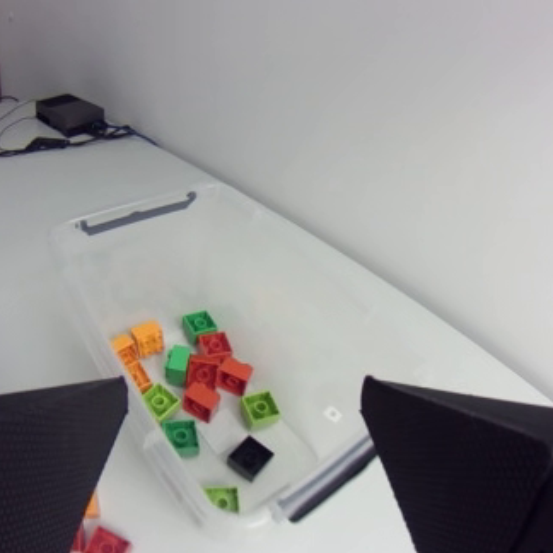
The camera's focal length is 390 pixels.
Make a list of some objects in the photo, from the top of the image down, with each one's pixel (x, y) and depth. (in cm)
green toy brick: [198, 323]; 44.6 cm
clear plastic bin: [311, 323]; 33.0 cm
orange toy brick: [147, 337]; 41.1 cm
red toy brick: [217, 343]; 42.1 cm
orange toy brick: [125, 347]; 39.4 cm
green toy brick: [178, 359]; 39.2 cm
orange toy brick: [202, 369]; 39.1 cm
orange toy brick: [232, 376]; 39.3 cm
red toy brick: [200, 400]; 36.1 cm
green toy brick: [161, 401]; 36.4 cm
lime green toy brick: [260, 410]; 37.4 cm
green toy brick: [183, 436]; 33.8 cm
green toy brick: [224, 497]; 29.9 cm

